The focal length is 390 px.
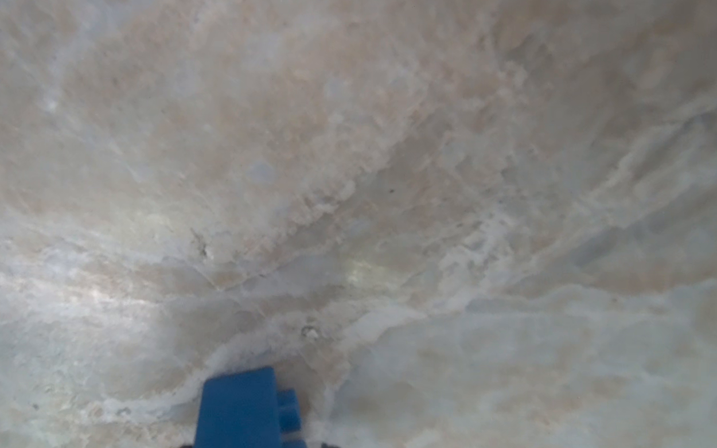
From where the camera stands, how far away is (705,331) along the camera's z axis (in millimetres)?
127

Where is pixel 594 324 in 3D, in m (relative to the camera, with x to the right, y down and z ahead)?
(0.059, 0.025, 0.118)

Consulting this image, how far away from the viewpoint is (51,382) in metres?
0.083

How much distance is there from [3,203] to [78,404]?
53 mm

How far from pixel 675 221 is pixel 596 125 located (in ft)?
0.106

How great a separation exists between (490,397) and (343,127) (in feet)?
0.267

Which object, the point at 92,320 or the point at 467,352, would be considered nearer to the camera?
the point at 92,320

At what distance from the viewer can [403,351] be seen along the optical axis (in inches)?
4.20

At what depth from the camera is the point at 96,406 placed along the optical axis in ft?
0.289

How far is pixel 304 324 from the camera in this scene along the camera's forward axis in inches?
3.83

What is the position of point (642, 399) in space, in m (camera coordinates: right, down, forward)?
(0.076, 0.047, 0.129)

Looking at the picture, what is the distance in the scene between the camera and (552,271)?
11.1 cm

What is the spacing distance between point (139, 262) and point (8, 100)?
42 mm

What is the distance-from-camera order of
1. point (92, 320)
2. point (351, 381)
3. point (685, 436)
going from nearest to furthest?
1. point (92, 320)
2. point (351, 381)
3. point (685, 436)

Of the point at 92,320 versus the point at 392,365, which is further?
the point at 392,365

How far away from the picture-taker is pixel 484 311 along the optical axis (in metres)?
0.109

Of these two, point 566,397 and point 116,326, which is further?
point 566,397

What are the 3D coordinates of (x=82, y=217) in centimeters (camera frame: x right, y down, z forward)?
(-6.3, -0.2, 7.6)

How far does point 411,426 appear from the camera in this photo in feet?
0.373

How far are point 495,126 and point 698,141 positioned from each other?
1.84 inches

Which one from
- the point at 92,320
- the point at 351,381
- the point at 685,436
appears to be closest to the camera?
the point at 92,320

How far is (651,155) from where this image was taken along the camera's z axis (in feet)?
0.356
